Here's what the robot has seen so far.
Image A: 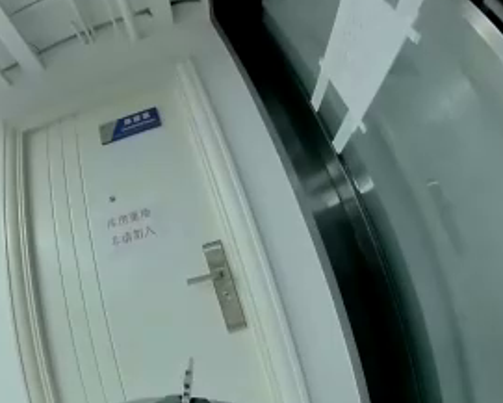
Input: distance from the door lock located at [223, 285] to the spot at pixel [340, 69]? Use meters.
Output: 0.787 meters
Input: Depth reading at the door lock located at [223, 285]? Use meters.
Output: 0.968 meters
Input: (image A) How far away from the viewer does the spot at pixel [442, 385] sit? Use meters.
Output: 0.623 meters
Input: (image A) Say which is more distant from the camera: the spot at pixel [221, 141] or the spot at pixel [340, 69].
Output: The spot at pixel [221, 141]
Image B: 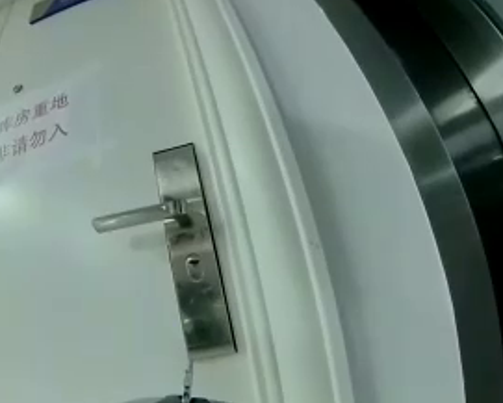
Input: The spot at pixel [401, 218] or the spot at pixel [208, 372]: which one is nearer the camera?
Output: The spot at pixel [208, 372]
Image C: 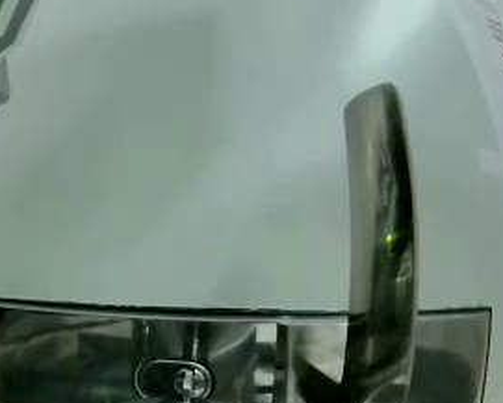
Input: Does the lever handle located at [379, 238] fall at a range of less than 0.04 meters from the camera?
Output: No
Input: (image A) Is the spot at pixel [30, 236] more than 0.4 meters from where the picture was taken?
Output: Yes
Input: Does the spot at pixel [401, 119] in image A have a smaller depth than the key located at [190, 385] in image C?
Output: No
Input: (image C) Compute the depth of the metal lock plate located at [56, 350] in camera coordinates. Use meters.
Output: 0.108 meters
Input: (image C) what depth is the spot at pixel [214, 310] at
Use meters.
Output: 0.136 meters
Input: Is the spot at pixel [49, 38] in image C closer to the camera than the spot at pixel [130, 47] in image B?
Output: Yes
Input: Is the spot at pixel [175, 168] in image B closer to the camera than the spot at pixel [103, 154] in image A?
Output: Yes
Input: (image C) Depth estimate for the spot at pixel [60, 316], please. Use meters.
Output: 0.114 meters
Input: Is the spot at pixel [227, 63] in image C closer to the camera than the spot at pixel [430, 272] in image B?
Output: Yes
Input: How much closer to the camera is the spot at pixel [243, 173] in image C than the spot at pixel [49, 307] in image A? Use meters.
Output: 0.724 meters
